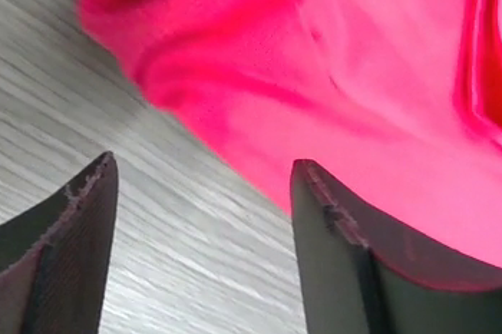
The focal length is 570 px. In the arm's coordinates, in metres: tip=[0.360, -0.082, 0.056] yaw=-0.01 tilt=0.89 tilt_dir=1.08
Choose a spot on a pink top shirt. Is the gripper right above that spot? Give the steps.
Pink top shirt: at (453, 35)
Spot straight below the gripper: (144, 145)
Gap right in the picture ≈ 0.145 m
Gap up in the picture ≈ 0.037 m
Picture right, in the arm's axes = (cos(yaw), sin(yaw)) = (cos(-0.01), sin(-0.01)) = (1.000, -0.010)
Picture up, in the arm's axes = (-sin(yaw), cos(yaw)) = (0.010, 1.000)
Move = gap right × picture right + gap up × picture up = 0.145 × (1.000, -0.010) + 0.037 × (0.010, 1.000) = (0.145, 0.036) m
New position = tip + move = (0.360, -0.082) + (0.145, 0.036) = (0.505, -0.046) m
Length of the move = √(0.145² + 0.036²) = 0.149 m
Lined up (within 0.02 m)? 0.149 ≥ 0.02, so no
